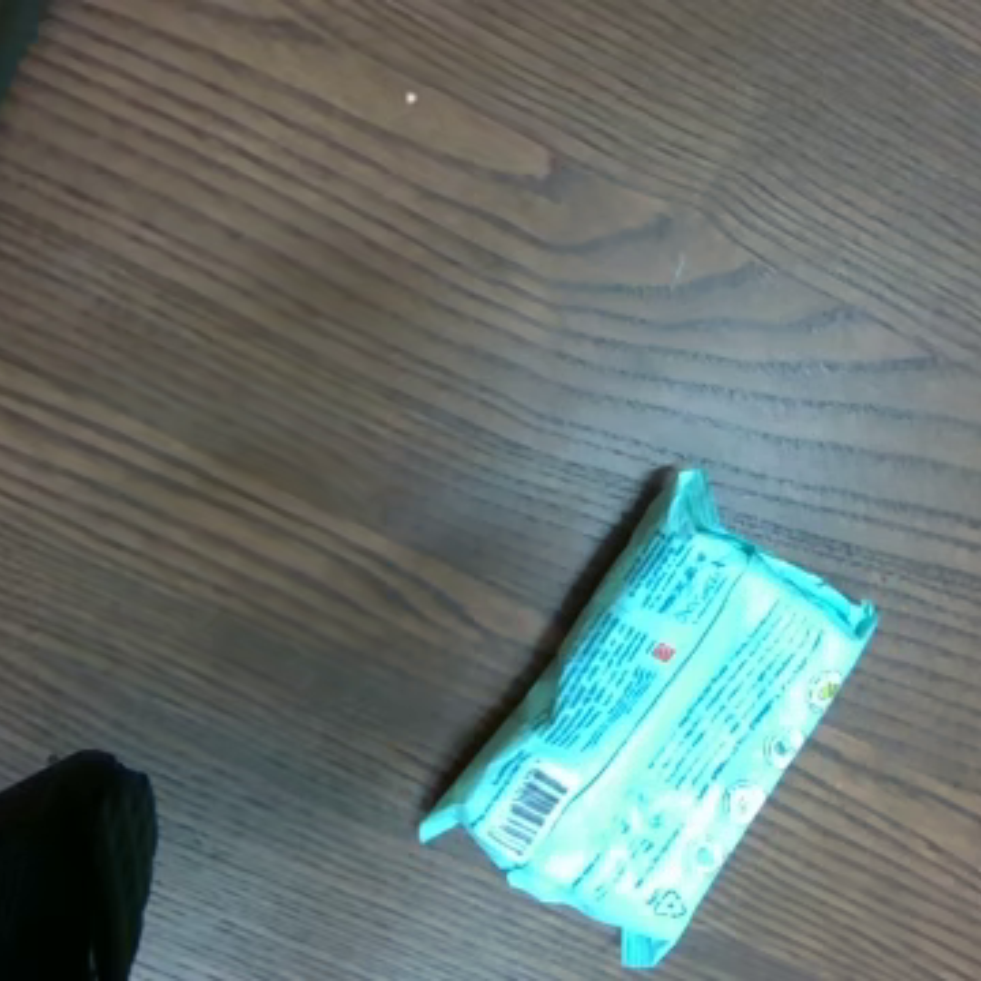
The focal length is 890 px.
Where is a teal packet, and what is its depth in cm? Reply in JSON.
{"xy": [606, 799], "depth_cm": 24.6}
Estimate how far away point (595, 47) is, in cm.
26.1
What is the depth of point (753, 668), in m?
0.24
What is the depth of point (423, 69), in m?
0.26
